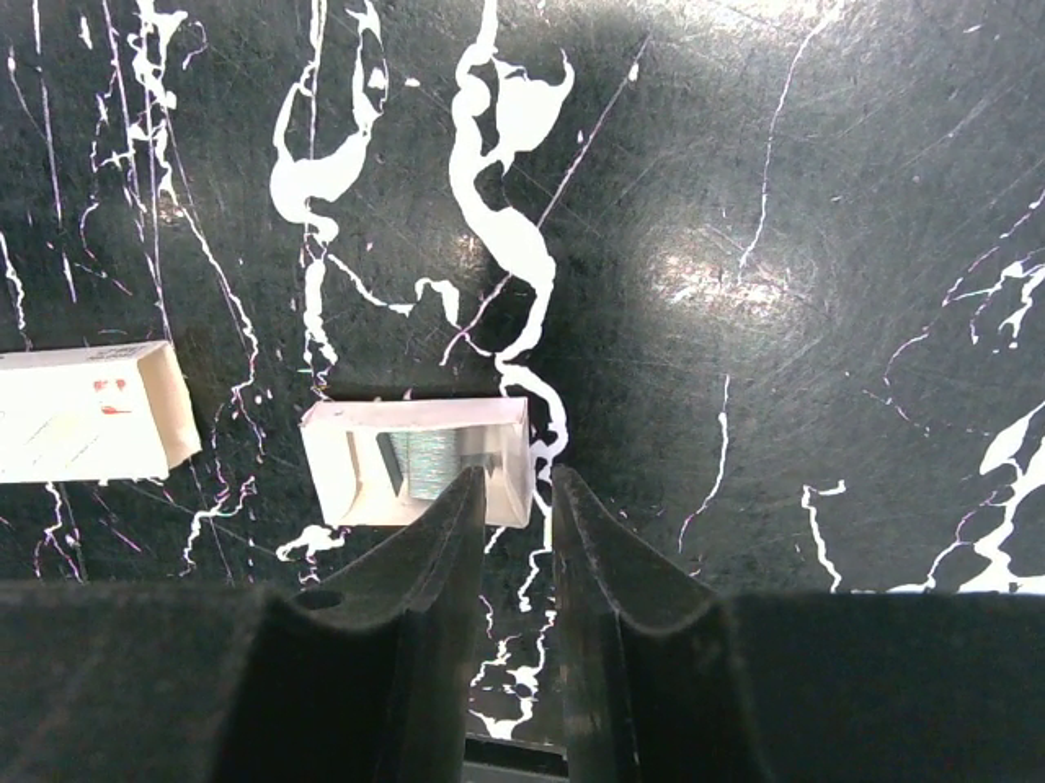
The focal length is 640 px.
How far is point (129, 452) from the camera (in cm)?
15.5
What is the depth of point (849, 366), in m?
0.148
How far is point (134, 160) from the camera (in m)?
0.140
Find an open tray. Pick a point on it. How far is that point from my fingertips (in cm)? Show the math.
Where the fingertips would meet: pixel (517, 483), depth ≈ 14.9 cm
Open tray: pixel (343, 475), depth ≈ 16.1 cm
Forward = object depth − fingertip depth = 16.1 − 14.9 = 1.2 cm
Right of the fingertips ≈ -4.4 cm
Down from the fingertips ≈ 0.0 cm
Straight-line distance = √(forward² + right² + down²) = √(1.2² + (-4.4)² + 0.0²) = 4.6 cm
